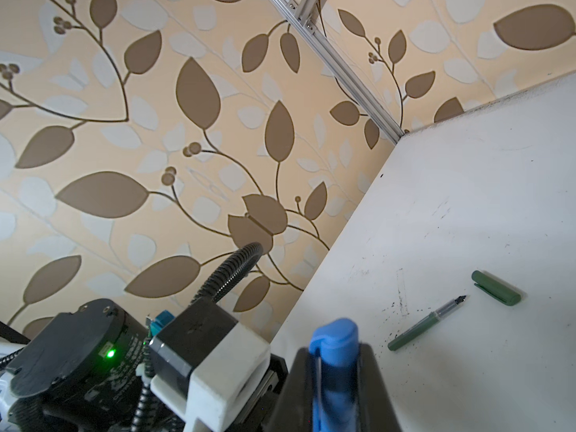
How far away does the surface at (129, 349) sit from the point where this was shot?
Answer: 7.5 inches.
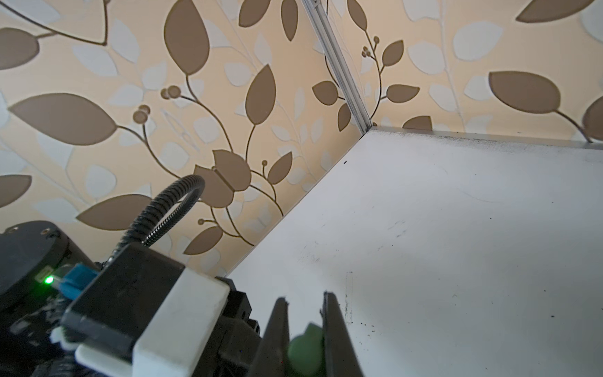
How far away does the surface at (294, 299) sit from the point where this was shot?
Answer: 18.6 inches.
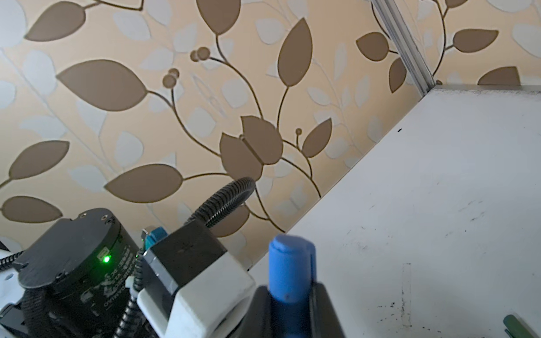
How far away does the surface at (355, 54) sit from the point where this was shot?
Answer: 28.3 inches.
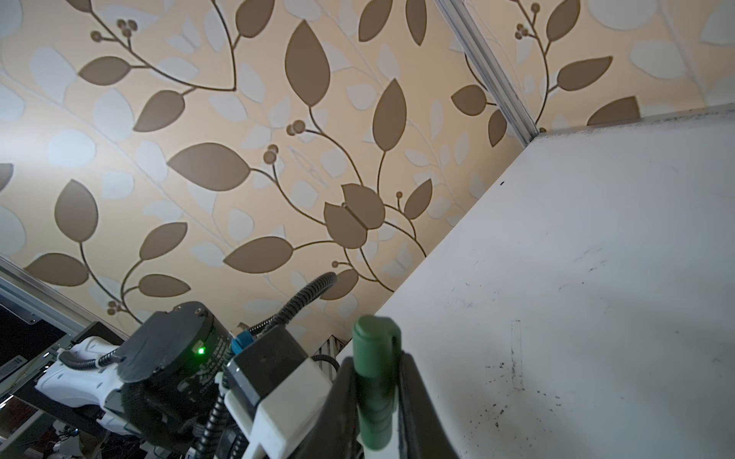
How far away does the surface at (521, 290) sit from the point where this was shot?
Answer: 14.9 inches.
